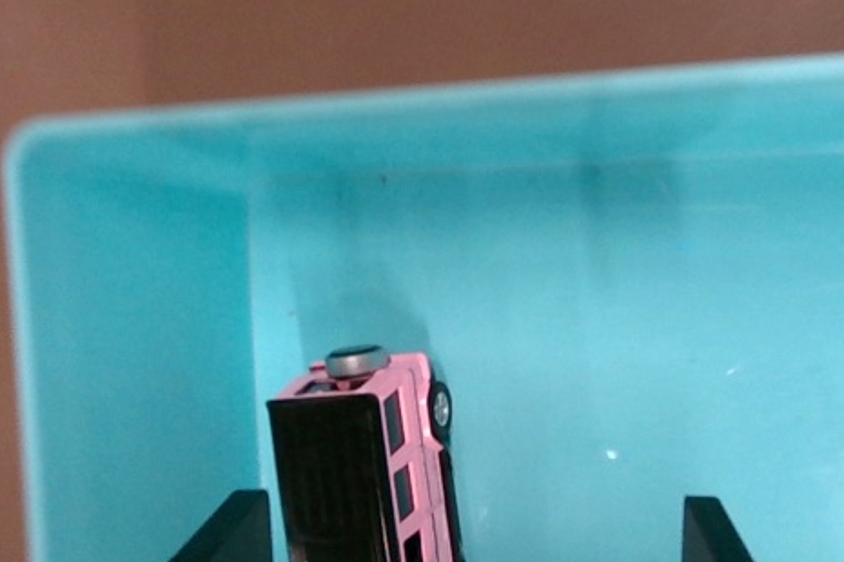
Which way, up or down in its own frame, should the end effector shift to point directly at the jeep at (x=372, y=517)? Shift down.
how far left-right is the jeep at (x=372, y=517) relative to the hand Around 1.4 in left.
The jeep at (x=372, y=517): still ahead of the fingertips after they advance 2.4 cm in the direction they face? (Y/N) Y
